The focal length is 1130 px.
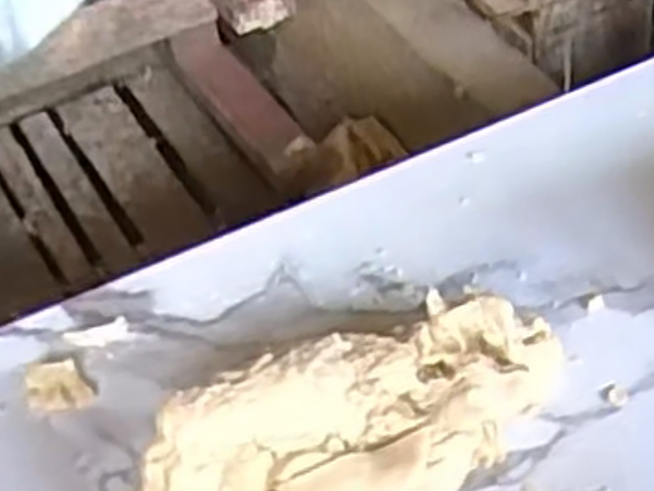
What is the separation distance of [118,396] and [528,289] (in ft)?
0.630

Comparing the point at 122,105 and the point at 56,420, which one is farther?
the point at 122,105

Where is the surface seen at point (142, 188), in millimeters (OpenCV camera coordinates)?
(-174, -54, 1141)

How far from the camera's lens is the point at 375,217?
56.9 cm

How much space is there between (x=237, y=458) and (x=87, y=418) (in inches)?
4.49

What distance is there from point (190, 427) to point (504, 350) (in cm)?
13.6

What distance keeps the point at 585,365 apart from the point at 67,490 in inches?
9.00

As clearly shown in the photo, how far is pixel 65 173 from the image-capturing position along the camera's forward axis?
3.794ft

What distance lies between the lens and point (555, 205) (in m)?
0.562

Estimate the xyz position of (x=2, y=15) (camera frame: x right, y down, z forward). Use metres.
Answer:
(-0.248, -0.178, 0.951)

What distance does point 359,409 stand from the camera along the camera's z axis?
1.427 feet

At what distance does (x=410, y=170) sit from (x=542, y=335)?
0.148 m

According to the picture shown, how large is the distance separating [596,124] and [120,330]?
268 mm

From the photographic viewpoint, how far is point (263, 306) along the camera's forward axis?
0.542 meters

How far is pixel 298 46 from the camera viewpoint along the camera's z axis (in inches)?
47.75

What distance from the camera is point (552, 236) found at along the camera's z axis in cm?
54.9

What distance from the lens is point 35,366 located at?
1.708 ft

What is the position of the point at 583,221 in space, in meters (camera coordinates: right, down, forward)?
(0.128, -0.012, 0.552)

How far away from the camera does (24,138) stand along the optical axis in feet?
3.930
